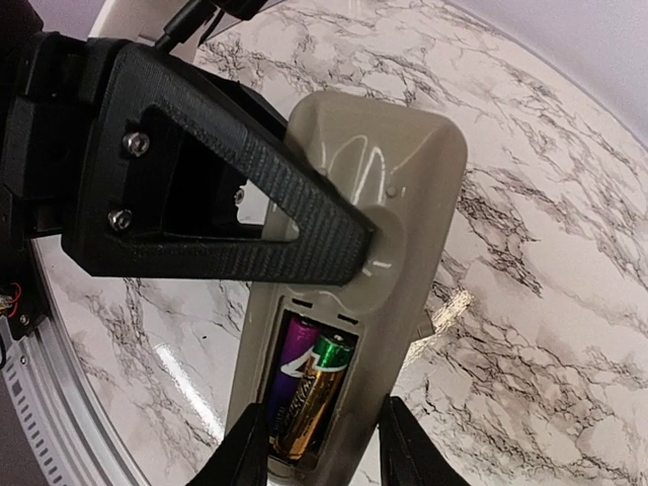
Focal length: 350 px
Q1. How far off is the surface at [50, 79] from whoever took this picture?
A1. It's about 70 millimeters away.

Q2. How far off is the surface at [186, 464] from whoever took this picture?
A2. It's about 243 millimeters away.

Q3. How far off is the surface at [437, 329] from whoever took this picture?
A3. It's about 274 millimeters away.

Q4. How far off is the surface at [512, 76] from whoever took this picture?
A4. It's about 384 millimeters away.

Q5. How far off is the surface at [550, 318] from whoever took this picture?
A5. It's about 266 millimeters away.

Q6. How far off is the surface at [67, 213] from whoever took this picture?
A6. It's about 84 millimeters away.

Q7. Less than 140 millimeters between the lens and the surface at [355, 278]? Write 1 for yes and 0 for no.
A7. 1

